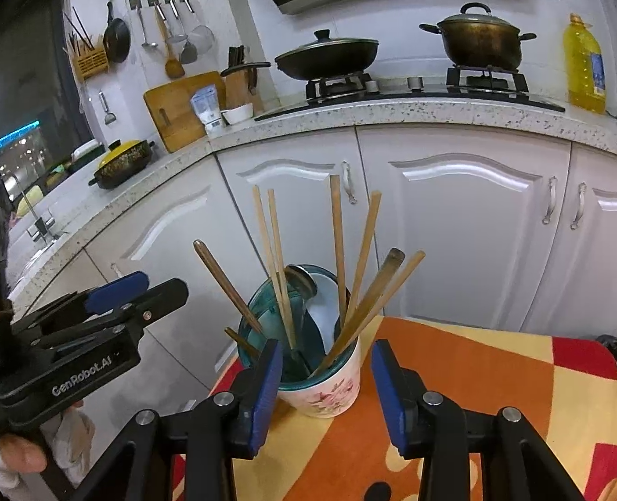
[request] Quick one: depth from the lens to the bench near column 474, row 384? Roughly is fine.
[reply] 247 mm.
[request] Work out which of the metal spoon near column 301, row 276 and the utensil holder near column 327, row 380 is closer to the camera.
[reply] The utensil holder.
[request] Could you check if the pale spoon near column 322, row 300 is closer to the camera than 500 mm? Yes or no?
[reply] Yes.
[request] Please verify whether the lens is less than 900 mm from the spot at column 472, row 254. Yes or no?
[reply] Yes.
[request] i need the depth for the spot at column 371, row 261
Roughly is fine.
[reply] 728 mm.
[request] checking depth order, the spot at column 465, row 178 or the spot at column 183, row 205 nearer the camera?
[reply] The spot at column 465, row 178.
